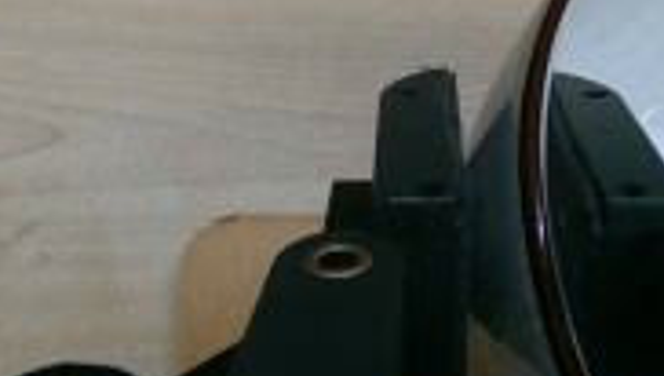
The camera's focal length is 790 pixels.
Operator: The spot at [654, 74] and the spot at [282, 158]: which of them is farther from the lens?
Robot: spot at [282, 158]
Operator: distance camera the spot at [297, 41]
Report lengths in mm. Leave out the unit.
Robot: 207
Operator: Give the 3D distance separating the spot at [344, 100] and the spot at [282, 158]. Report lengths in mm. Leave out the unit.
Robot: 23
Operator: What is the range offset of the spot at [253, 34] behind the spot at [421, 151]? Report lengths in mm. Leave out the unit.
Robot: 114
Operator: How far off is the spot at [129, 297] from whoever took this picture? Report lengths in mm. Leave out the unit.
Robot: 181
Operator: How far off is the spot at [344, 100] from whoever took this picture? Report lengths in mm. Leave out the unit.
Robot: 203
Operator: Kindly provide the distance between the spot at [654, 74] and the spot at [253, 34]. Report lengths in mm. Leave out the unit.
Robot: 101
